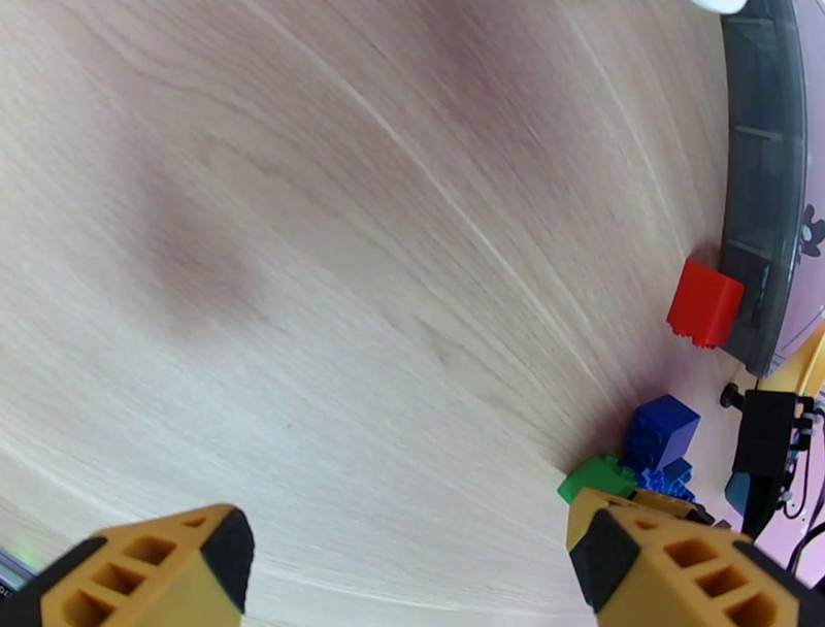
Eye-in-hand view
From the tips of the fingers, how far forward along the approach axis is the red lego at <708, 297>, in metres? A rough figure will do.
0.12 m.
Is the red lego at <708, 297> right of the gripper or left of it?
Right.
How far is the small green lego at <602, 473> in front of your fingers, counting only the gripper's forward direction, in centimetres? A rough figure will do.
10 cm.
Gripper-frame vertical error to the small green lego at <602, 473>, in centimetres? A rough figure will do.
Down: 10 cm.
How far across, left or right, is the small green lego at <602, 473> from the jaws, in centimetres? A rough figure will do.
Right: 11 cm.
